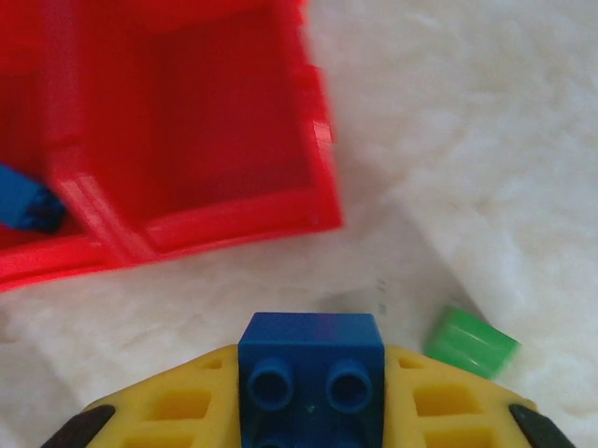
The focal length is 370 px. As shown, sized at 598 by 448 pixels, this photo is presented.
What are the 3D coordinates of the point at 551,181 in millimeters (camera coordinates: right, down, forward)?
(143, -26, 207)

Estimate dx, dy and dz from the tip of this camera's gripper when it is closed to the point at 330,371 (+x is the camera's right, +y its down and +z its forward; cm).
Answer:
(0.6, -0.6, -1.8)

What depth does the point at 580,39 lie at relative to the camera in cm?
21.5

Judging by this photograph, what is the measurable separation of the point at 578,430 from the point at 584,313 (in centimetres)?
6.0

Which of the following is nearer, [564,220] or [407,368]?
[407,368]

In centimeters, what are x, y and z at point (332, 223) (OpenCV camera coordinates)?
(1.7, -0.2, 19.4)

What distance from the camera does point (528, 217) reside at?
206mm

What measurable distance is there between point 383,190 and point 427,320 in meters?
0.079

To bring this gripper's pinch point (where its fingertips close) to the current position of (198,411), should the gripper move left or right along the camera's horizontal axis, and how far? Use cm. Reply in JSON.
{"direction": "left", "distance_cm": 2.0}

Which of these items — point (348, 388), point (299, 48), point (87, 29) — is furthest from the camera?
point (87, 29)

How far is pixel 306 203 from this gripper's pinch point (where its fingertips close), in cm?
10.6

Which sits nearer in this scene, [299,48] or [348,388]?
[348,388]

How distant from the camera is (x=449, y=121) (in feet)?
0.726

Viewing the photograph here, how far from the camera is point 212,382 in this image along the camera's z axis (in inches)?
2.83

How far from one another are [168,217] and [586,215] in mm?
228

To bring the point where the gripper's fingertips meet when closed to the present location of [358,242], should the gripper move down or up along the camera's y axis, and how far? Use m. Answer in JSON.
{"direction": "up", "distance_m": 0.027}

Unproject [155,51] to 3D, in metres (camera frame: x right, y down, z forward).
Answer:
(-0.102, -0.125, 0.258)

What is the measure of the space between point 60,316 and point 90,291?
0.027m

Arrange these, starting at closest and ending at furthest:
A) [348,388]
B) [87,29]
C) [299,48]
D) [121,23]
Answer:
[348,388], [299,48], [87,29], [121,23]

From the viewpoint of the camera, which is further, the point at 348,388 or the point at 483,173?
the point at 483,173

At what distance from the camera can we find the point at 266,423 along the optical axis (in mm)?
77

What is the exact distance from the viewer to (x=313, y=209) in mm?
189

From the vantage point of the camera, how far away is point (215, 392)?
0.226 feet

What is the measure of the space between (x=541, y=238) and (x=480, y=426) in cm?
18.3

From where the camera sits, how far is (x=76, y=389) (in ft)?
0.778

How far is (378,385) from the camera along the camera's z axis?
75 millimetres

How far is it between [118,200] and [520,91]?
23.5 cm
